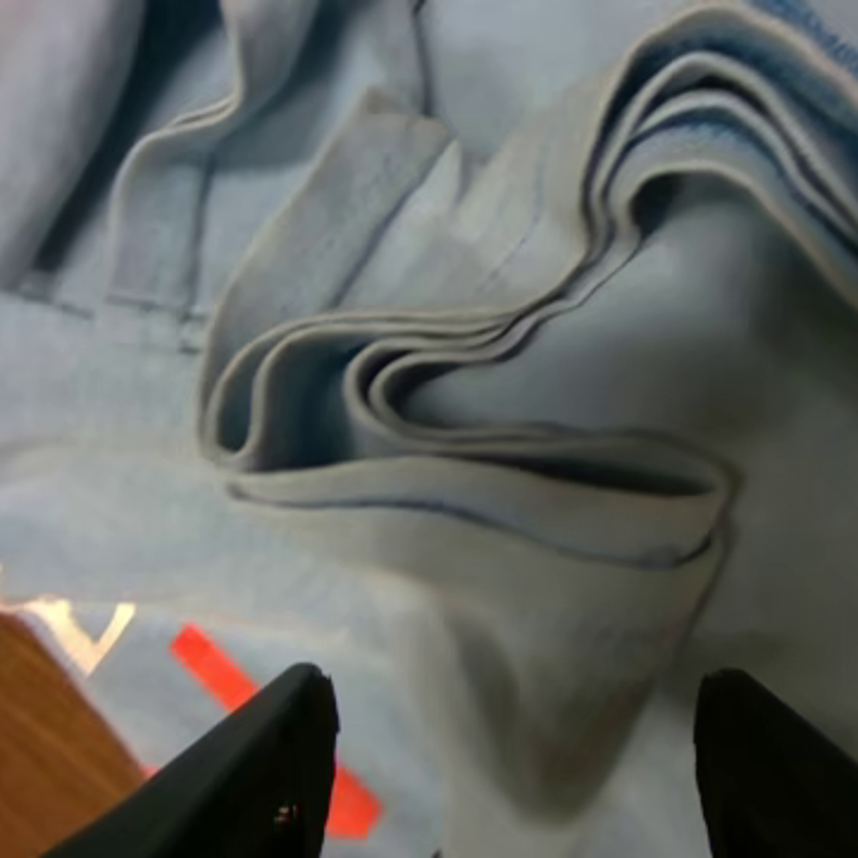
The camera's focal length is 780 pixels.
(1) Tool tip moves 16mm along its heading. Still short of the cloth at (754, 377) afterwards? Answer yes or no.
Solution: yes
(2) Is the cloth left or right of the gripper, and by how much? Measure in millimeters. Answer in a sentence.
Solution: The side-to-side move that centers the gripper on the cloth is 35mm right.
(3) How much up-down offset separates the cloth from the TCP's approach line in the tool frame? Measure in millimeters. Answer in a sentence.
Solution: Looking through the wrist camera, the vertical separation between the gripper's forward line and the cloth is 31mm up.
